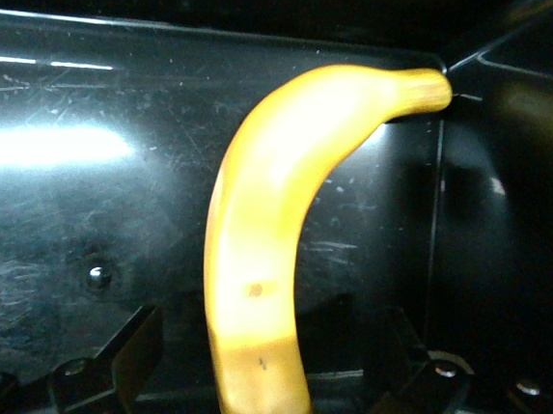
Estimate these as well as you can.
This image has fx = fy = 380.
[request] What's the left-right, up-down, front-back correction to get the jaws on the curved yellow banana at pixel (308, 124) (meters)? No need to be exact.
[reply] right: 0.01 / up: 0.09 / back: 0.02
